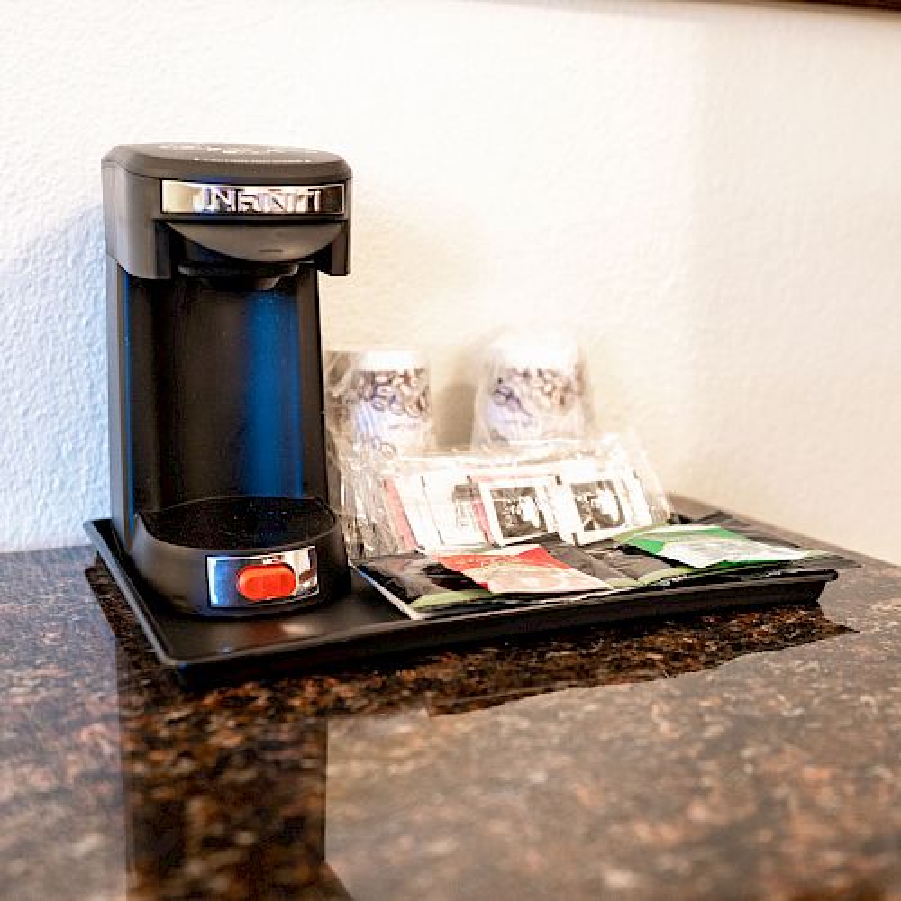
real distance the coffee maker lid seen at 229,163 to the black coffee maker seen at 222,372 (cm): 12.9
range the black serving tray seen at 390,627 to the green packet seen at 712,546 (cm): 19.7
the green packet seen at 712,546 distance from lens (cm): 97.5
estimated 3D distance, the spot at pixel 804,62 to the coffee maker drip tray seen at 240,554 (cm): 56.1
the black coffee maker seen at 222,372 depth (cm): 98.8
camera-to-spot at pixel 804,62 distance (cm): 122.9
